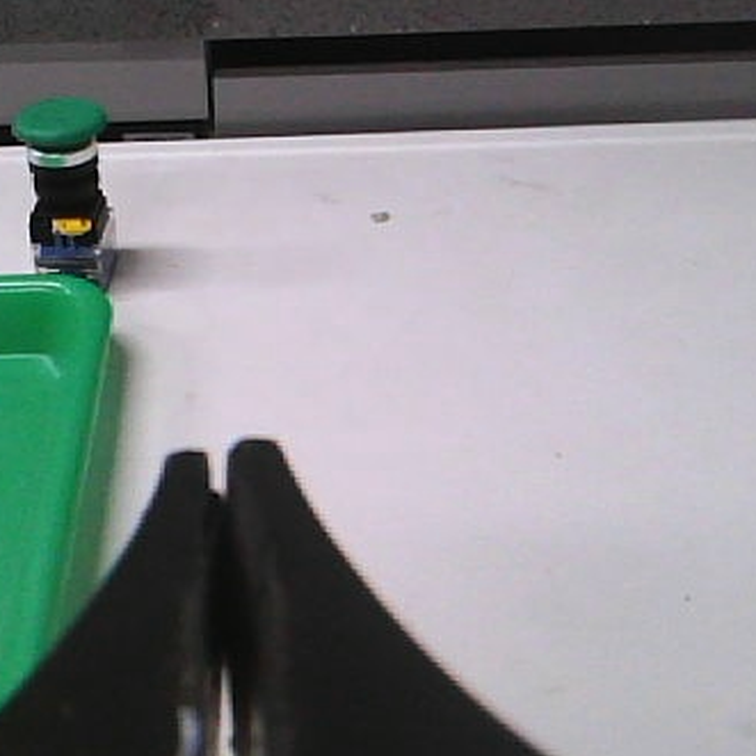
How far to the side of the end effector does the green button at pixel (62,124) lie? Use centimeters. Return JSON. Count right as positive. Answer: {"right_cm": -6.6}
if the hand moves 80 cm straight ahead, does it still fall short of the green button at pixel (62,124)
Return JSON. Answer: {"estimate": false}
